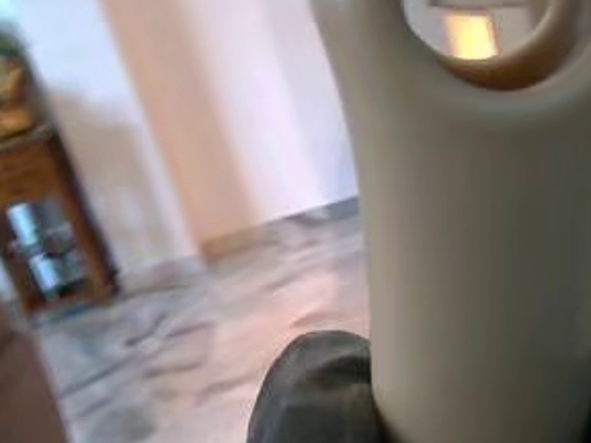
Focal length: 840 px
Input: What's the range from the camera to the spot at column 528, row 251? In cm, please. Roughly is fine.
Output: 6
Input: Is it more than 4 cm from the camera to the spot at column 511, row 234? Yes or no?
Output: Yes
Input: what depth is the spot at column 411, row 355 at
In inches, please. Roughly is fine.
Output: 3
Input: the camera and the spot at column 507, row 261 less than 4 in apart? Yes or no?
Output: Yes
